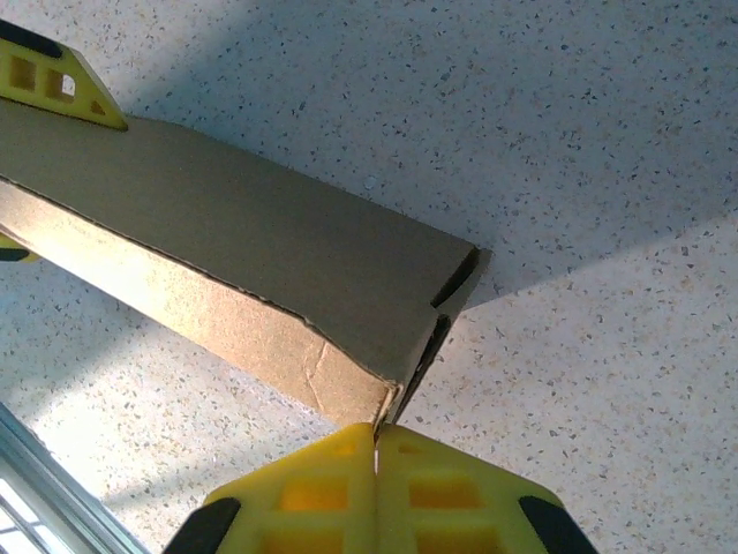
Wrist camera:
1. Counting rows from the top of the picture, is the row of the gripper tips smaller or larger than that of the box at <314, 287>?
Larger
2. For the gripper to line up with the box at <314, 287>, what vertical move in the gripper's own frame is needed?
Up: 0.7 inches
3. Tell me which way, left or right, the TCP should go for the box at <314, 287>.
Left
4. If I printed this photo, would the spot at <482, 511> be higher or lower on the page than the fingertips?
Lower
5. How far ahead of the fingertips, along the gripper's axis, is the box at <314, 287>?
Approx. 1.5 inches
